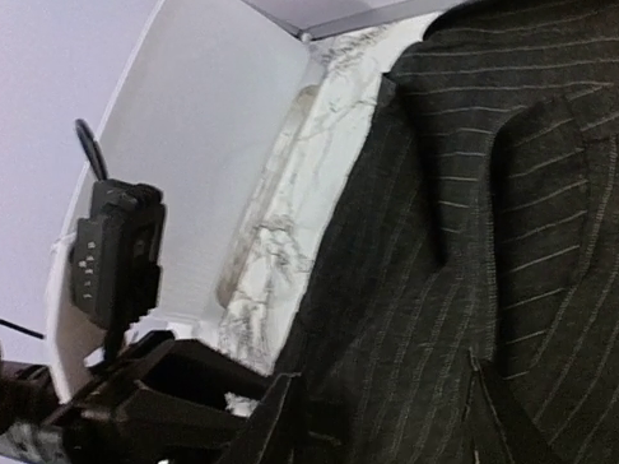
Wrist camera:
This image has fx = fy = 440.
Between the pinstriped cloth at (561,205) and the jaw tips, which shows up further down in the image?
The jaw tips
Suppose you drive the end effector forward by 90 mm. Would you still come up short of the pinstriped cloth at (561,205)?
No
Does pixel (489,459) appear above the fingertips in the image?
No
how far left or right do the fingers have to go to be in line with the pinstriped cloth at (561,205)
Right 2.5 in
